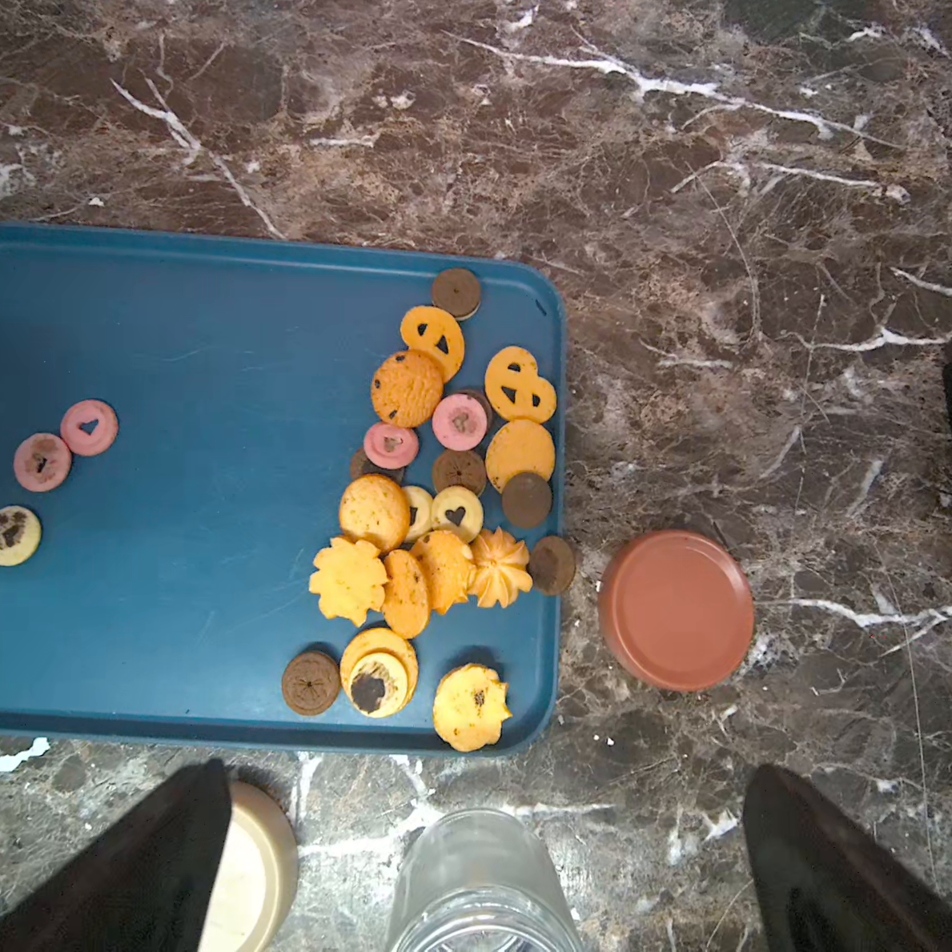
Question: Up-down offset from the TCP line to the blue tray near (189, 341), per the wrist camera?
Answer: About 15 mm up.

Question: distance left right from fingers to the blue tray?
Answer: Roughly 181 mm left for the blue tray.

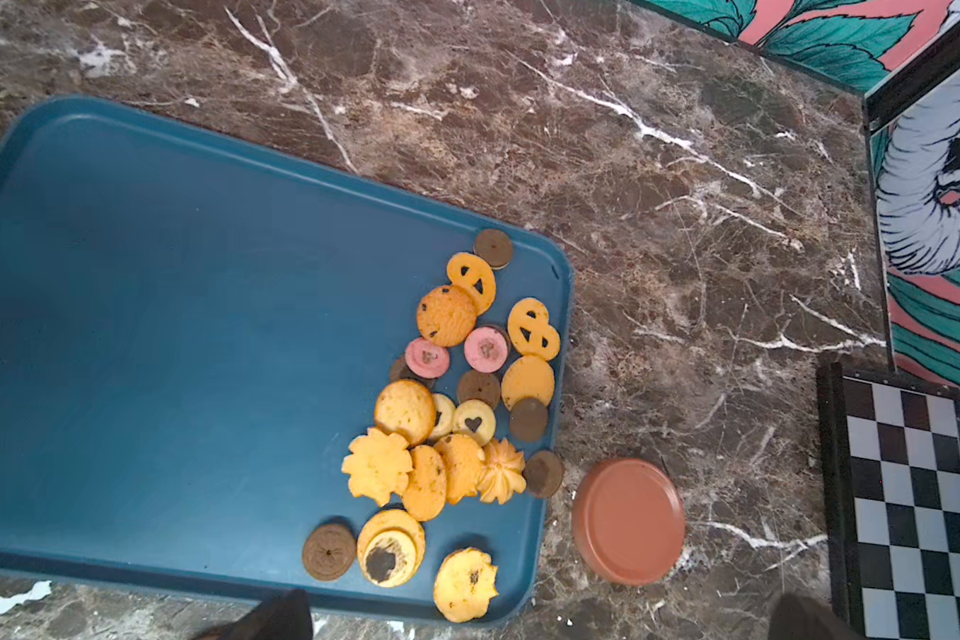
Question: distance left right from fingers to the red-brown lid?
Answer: Roughly 65 mm right for the red-brown lid.

